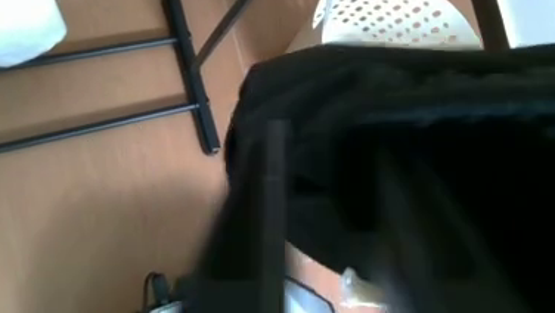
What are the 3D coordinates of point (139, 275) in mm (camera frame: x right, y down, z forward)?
(-309, 268, 1093)

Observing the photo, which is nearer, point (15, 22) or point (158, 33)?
point (15, 22)

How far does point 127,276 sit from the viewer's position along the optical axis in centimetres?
108.4

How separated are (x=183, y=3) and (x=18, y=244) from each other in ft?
2.109

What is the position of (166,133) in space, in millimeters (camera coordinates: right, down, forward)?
(-264, -55, 1159)

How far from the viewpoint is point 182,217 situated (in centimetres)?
114.5

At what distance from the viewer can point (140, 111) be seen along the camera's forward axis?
1115mm

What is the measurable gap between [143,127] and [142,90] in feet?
0.285

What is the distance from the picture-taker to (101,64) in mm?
1101

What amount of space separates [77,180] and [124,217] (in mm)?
132

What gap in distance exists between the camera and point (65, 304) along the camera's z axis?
1.032 meters

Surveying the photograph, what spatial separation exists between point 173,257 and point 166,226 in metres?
0.074

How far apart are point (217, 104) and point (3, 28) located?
62.6 cm

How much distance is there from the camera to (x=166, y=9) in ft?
3.673

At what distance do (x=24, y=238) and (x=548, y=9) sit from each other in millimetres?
1418

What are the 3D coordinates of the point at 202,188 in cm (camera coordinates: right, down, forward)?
(-17.8, 7.6, 117.4)

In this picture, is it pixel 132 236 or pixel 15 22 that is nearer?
pixel 15 22

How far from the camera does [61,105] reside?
1056mm

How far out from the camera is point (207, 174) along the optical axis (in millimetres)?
1181

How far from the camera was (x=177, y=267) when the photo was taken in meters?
1.129
